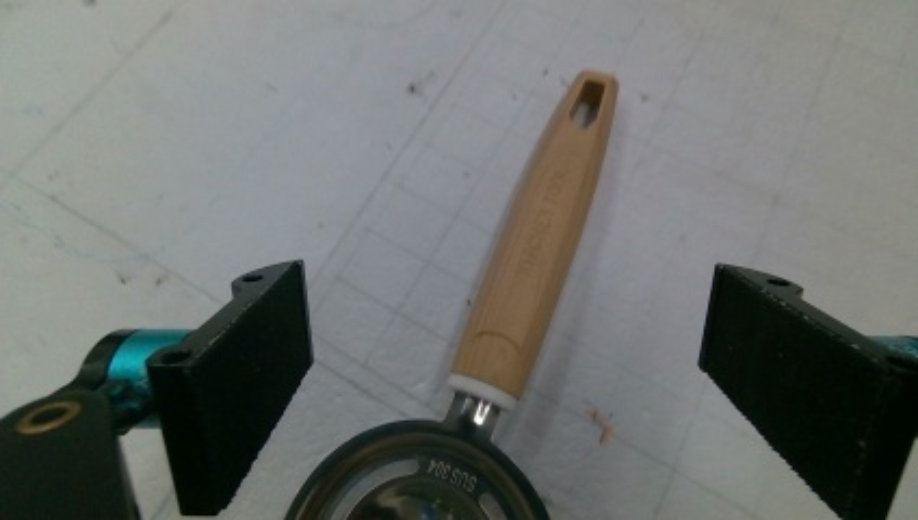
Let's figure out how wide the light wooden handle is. Measured across, the light wooden handle comes to 24 millimetres.
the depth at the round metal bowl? The estimated depth of the round metal bowl from the camera is 127 millimetres.
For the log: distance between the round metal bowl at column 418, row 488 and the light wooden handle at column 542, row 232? The distance of the round metal bowl from the light wooden handle is about 80 millimetres.
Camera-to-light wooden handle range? The camera is separated from the light wooden handle by 143 millimetres.
